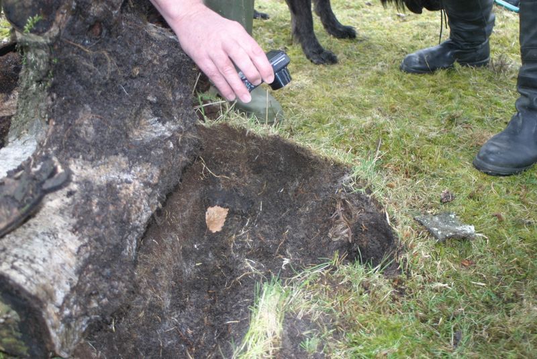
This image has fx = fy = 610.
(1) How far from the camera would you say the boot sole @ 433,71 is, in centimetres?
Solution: 200.3 centimetres
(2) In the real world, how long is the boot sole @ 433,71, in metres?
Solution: 0.287 metres
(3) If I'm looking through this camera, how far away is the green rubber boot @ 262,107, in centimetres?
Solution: 162.0 centimetres
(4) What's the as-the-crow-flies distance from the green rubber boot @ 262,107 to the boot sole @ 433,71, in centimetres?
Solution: 69.4 centimetres
